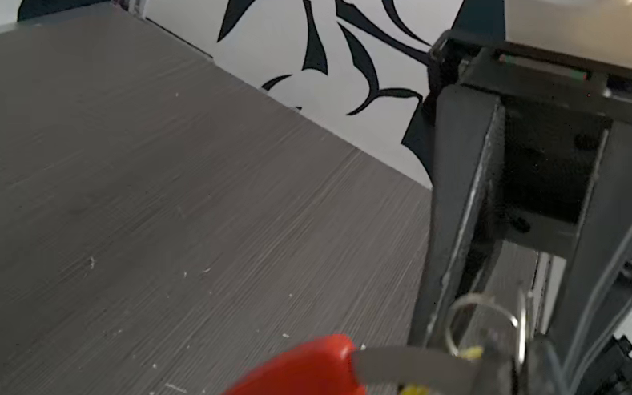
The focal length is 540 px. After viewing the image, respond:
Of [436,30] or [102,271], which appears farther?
[436,30]

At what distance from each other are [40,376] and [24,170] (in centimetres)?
21.1

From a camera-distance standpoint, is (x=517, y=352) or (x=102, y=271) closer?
(x=517, y=352)

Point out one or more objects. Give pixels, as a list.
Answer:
- keyring [521, 328]

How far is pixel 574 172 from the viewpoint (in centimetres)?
16.3

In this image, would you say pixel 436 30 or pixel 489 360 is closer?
pixel 489 360

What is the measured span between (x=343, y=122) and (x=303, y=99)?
0.073 metres

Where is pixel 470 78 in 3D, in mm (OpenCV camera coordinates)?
(48, -34, 165)

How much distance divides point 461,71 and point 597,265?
7.8cm

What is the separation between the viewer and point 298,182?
2.387ft

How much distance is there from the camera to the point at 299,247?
65.3 centimetres

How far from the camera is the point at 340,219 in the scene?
0.696 m

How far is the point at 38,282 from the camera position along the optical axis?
565 mm

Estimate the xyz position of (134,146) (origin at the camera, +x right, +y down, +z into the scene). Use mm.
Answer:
(-185, -61, 704)

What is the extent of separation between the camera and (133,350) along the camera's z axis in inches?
21.27

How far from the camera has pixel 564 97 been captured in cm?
15.1

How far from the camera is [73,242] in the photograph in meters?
0.600

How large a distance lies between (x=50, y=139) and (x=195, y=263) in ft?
0.674
